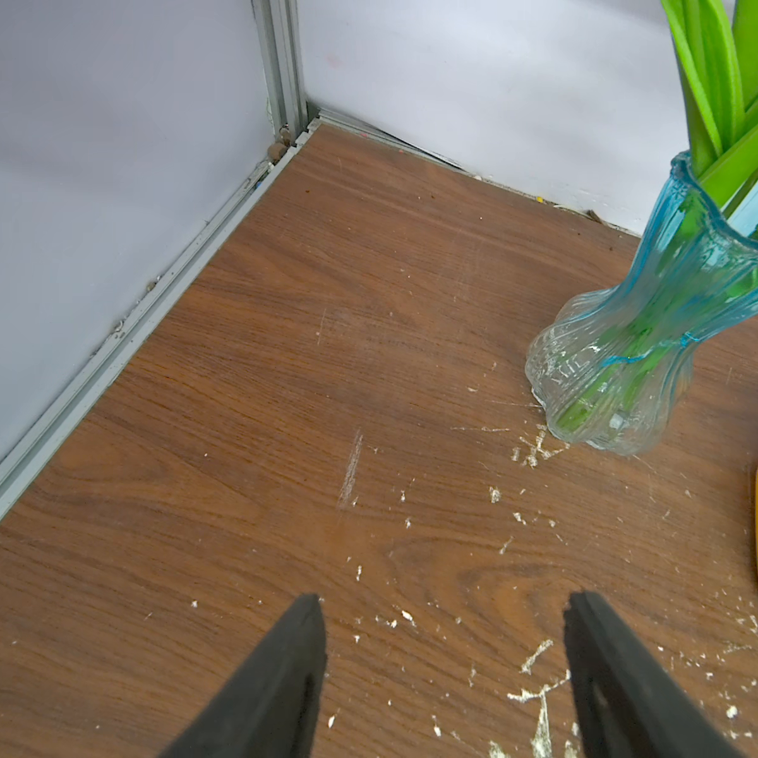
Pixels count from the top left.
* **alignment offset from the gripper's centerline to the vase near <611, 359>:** 11 cm right and 3 cm down
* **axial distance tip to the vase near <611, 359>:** 18 cm
